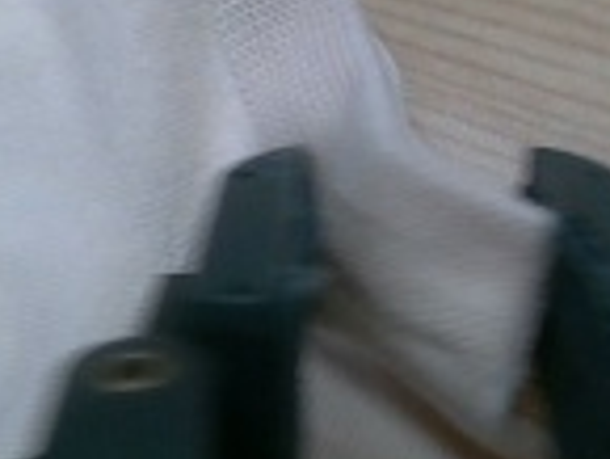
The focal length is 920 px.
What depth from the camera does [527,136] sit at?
0.397ft

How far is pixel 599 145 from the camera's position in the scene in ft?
0.389

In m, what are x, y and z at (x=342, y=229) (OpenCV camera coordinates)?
(0.004, 0.000, 0.096)

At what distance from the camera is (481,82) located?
0.125 meters

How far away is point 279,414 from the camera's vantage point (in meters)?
0.074

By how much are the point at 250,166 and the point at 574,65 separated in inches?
2.06

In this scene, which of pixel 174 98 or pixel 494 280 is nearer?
pixel 494 280

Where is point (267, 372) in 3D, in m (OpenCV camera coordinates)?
(-0.003, 0.011, 0.073)

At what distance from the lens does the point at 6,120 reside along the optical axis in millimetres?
117

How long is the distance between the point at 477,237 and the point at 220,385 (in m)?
0.031

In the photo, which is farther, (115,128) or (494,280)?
(115,128)

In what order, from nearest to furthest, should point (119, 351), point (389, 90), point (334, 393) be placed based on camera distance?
1. point (119, 351)
2. point (334, 393)
3. point (389, 90)

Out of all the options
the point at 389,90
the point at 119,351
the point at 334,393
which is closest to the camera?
the point at 119,351

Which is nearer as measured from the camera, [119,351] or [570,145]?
[119,351]

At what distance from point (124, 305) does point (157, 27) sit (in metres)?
0.035

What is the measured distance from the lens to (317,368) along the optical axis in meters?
0.095

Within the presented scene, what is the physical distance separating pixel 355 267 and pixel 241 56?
3.1cm

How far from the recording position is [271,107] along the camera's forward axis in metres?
0.106

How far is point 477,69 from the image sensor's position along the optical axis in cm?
12.6

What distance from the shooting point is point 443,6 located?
13.0cm

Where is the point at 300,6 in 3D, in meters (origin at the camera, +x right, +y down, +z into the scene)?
(0.000, -0.027, 0.108)
